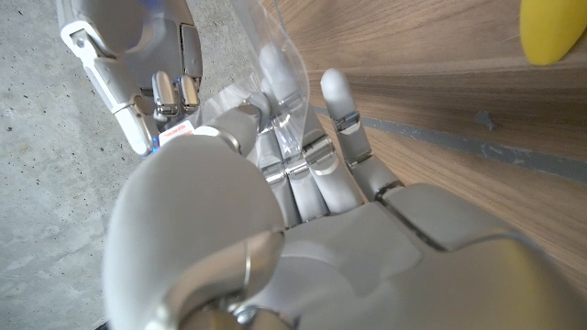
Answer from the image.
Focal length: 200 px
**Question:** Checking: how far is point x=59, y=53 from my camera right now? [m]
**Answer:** 0.528 metres

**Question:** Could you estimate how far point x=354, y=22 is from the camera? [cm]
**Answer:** 28.5 centimetres

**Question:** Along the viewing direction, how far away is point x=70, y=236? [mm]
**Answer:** 675 millimetres

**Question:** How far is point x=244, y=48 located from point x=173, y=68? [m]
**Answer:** 0.543 metres

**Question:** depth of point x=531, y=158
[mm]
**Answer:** 178 millimetres

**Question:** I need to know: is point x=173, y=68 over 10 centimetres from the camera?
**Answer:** Yes

